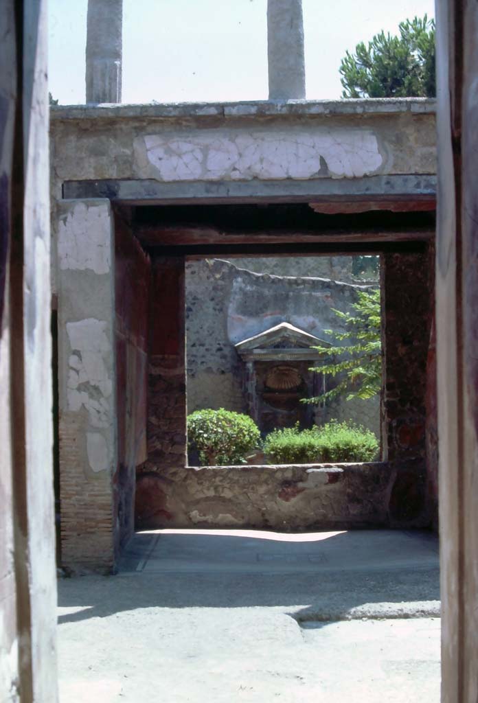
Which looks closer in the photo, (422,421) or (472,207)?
(472,207)

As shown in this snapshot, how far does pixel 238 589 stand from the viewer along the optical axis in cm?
530

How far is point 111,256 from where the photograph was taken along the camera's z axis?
579 centimetres

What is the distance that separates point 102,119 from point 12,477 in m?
4.38

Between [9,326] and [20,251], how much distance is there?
181 mm

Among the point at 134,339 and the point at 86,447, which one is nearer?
the point at 86,447

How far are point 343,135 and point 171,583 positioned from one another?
3.22 meters

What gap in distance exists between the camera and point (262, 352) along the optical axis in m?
17.5

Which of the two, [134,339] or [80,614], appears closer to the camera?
[80,614]

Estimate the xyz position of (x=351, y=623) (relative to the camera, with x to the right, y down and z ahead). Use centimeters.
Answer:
(61, 146, 453)

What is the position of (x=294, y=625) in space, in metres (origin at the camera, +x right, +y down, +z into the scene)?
(0.29, 1.43, 4.41)

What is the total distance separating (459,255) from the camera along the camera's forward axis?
79.7 inches

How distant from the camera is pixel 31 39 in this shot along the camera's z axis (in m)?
2.04

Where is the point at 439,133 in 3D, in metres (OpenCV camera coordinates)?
(0.52, -0.57, 2.20)

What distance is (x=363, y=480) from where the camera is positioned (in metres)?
7.95

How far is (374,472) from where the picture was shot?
798 centimetres

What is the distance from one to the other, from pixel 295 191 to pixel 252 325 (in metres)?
12.2

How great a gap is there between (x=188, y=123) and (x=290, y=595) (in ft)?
10.5

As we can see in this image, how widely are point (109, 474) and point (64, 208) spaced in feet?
6.06

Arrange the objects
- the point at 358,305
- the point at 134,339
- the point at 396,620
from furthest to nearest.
the point at 358,305
the point at 134,339
the point at 396,620

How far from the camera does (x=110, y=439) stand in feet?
18.6

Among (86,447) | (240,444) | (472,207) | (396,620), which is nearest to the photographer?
(472,207)

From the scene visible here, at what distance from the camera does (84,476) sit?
18.5 ft
